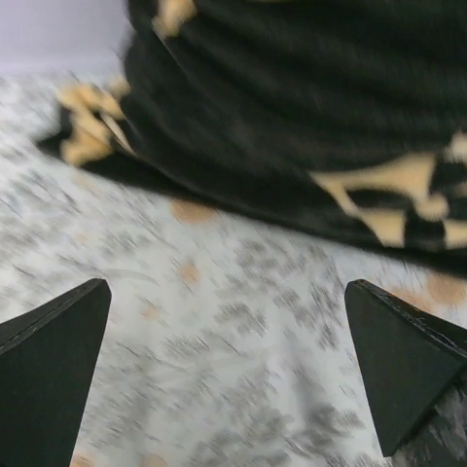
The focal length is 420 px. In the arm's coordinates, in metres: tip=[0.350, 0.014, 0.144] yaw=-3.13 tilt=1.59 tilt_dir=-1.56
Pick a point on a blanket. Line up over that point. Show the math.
Blanket: pixel (357, 117)
Where the gripper would land: (228, 415)
Error right in the picture ≈ 0.080 m
Error up in the picture ≈ 0.139 m
Picture right, in the arm's axes = (cos(yaw), sin(yaw)) = (cos(-3.13), sin(-3.13)) = (-1.000, -0.012)
Picture up, in the arm's axes = (-sin(yaw), cos(yaw)) = (0.012, -1.000)
Move = error right × picture right + error up × picture up = 0.080 × (-1.000, -0.012) + 0.139 × (0.012, -1.000) = (-0.078, -0.140) m
New position = tip + move = (0.350, 0.014) + (-0.078, -0.140) = (0.272, -0.126) m
Length of the move = √((-0.078)² + (-0.140)²) = 0.160 m
Lined up before the move (within 0.02 m)? 0.160 ≥ 0.02, so no
